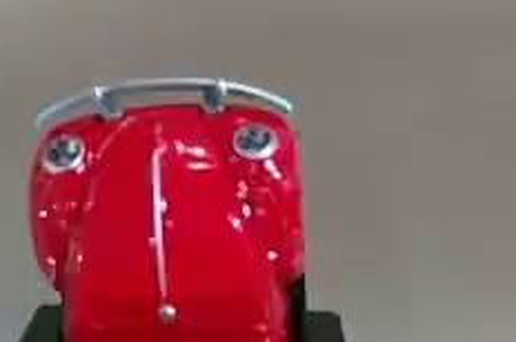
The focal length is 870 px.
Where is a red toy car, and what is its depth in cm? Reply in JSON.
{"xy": [167, 192], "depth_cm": 13.7}
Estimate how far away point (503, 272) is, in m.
0.482
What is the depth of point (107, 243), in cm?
13.4
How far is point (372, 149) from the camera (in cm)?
45.2
